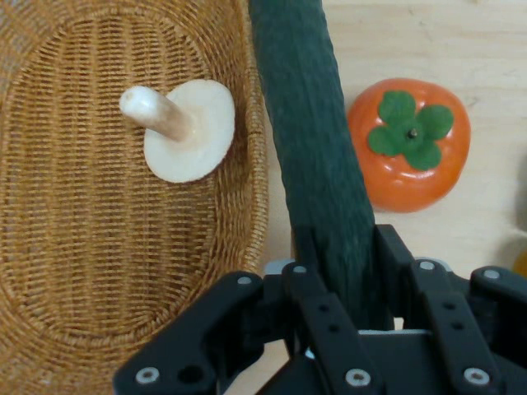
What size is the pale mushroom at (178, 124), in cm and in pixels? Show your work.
Actual size ≈ 6.7 cm
Edge pixels: (175, 89), (184, 181)
Size in the image = sqrt((184 - 175)^2 + (181 - 89)^2) = 92 px
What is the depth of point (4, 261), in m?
0.371
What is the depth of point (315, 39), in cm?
20.5
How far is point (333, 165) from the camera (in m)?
0.187
